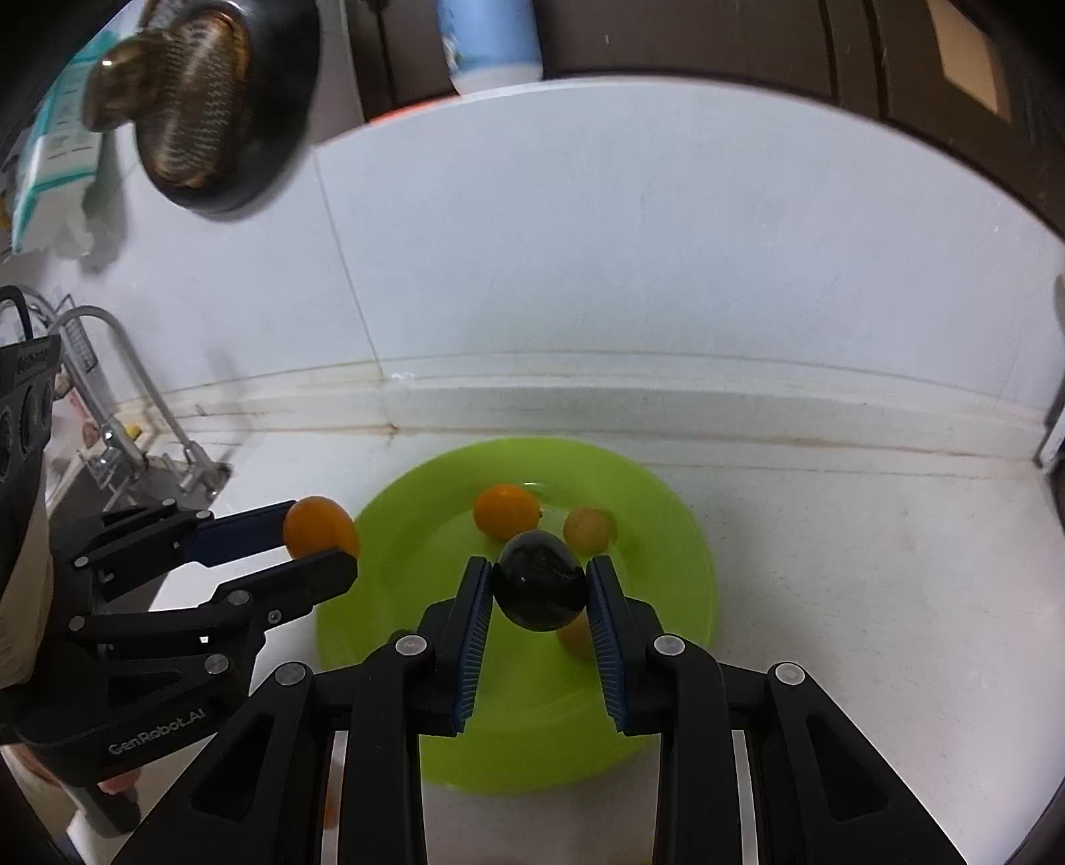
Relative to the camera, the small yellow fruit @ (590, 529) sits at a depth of 21.9 centimeters.
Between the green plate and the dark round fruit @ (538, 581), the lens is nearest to the dark round fruit.
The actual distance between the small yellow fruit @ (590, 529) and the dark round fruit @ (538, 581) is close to 11.2 centimeters.
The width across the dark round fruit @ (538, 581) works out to 2.7 centimeters.
